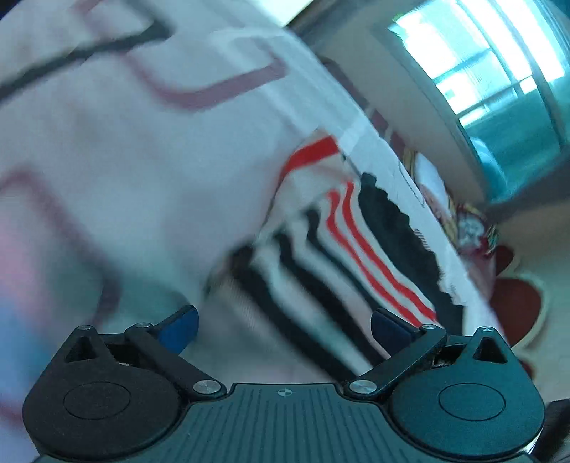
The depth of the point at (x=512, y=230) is 169.3 centimeters.
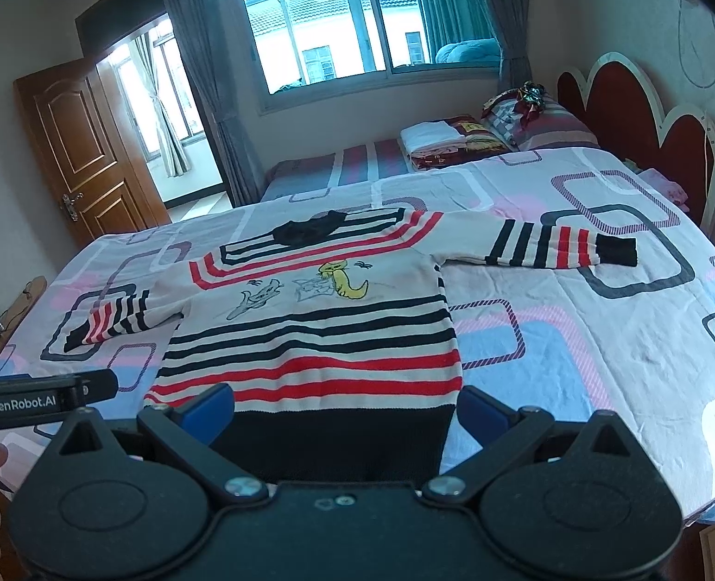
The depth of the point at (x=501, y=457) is 6.4 centimeters.
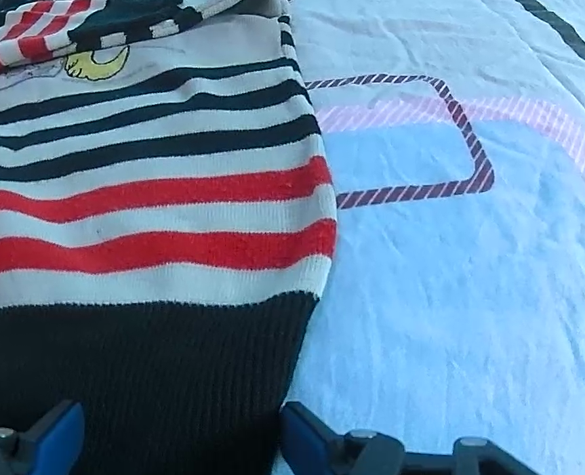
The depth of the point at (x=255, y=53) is 31.2 centimeters.
